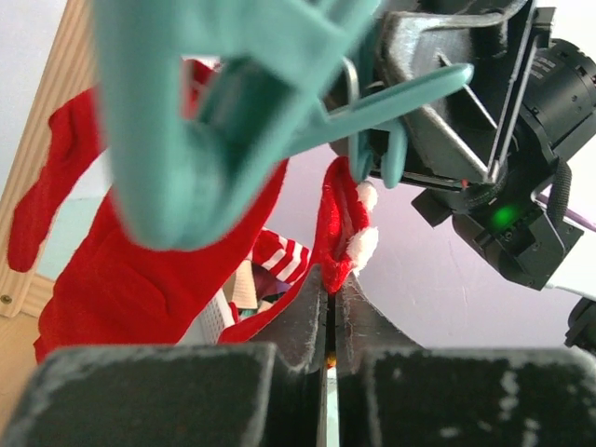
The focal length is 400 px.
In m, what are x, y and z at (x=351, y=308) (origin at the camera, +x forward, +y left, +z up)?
(0.098, -0.013, -0.021)

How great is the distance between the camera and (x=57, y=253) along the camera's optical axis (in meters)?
0.61

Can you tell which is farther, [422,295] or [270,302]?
[422,295]

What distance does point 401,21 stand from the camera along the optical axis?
109 mm

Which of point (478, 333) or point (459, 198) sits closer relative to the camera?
point (459, 198)

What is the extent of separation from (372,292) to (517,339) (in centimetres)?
30.6

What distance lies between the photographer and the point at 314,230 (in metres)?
0.87

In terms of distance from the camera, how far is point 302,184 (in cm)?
86.4

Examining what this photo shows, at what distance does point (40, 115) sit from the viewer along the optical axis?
1.270 feet

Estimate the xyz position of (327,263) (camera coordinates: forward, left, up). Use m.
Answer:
(0.120, -0.009, -0.012)

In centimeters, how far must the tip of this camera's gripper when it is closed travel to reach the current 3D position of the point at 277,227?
74.9

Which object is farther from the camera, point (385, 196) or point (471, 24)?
point (385, 196)

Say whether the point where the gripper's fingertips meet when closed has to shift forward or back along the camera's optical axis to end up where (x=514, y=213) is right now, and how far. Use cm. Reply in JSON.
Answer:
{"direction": "forward", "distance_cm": 10.9}

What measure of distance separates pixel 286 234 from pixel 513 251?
0.66 metres

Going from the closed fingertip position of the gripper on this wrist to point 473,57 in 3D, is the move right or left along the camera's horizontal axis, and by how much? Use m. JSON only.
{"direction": "right", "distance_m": 0.058}

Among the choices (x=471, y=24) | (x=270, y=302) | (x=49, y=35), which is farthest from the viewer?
(x=270, y=302)

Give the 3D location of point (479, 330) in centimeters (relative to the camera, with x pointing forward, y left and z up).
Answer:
(78.4, -37.1, -21.9)

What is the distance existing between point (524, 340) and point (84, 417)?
0.89 meters

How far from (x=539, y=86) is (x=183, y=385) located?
26.9 centimetres

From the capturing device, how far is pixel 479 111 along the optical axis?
0.15 metres

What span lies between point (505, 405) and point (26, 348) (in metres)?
0.54

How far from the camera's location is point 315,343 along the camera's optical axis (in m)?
0.08

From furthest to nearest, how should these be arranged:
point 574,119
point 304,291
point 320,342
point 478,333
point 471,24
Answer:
point 478,333 → point 574,119 → point 471,24 → point 304,291 → point 320,342

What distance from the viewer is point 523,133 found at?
240 millimetres

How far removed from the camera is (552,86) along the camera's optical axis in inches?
8.95

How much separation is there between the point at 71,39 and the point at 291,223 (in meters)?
0.57

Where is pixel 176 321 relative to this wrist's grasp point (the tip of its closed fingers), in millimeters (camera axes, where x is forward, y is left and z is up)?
(54, 72, -30)
